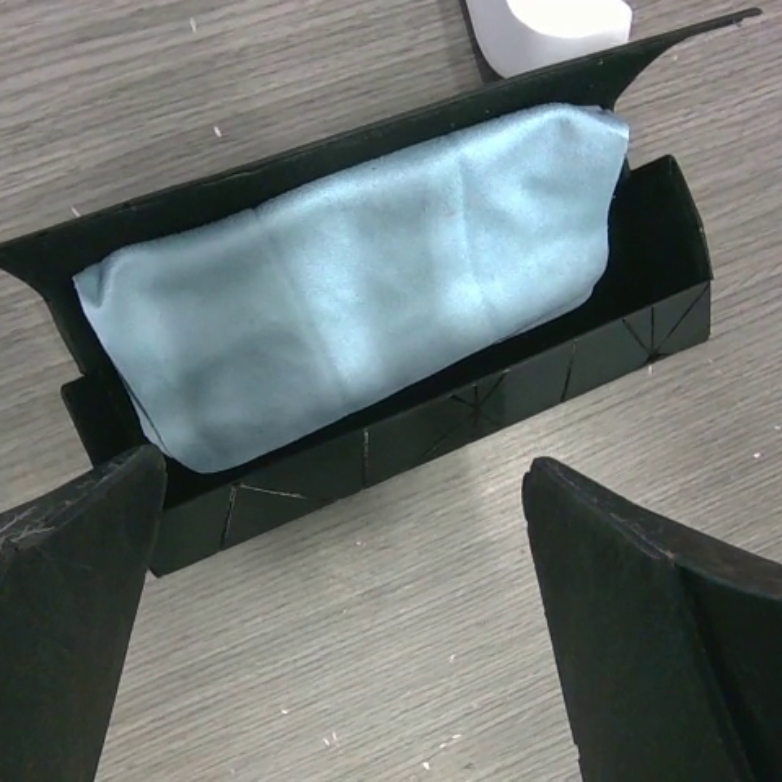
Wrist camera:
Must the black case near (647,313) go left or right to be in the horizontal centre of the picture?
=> left
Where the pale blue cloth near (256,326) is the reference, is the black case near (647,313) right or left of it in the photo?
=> right
